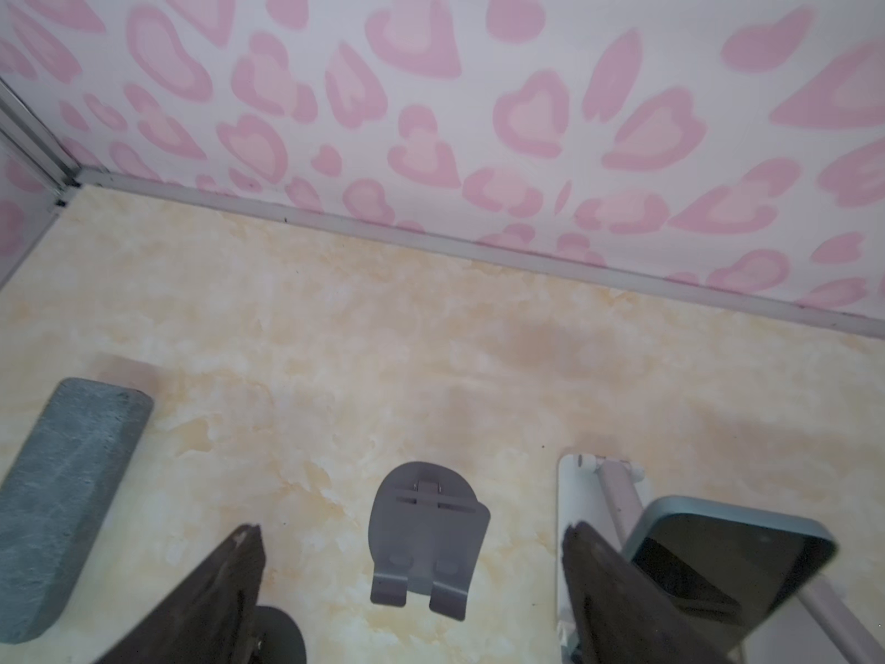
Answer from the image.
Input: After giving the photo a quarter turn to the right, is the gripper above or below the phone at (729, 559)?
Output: Above.
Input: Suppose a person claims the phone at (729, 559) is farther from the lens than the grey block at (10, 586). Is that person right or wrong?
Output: Wrong.
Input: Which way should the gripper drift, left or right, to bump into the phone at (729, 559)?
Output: Right.
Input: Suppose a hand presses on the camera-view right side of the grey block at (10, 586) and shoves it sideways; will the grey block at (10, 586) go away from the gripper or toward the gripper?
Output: Away from the gripper.
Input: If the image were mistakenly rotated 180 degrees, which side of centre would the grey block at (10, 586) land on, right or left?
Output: Right.
